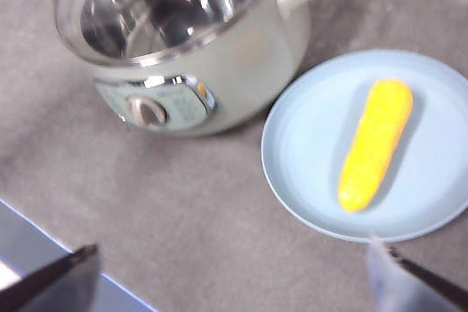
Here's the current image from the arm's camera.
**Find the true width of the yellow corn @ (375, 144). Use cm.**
3.7 cm

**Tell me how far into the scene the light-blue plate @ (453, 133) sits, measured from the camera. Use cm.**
36.4 cm

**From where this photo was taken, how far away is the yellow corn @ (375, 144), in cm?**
34.6 cm

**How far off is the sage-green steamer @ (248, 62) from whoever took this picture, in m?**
0.360 m

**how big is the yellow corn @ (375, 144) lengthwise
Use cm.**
12.9 cm

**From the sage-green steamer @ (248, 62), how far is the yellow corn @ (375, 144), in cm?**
13.2 cm

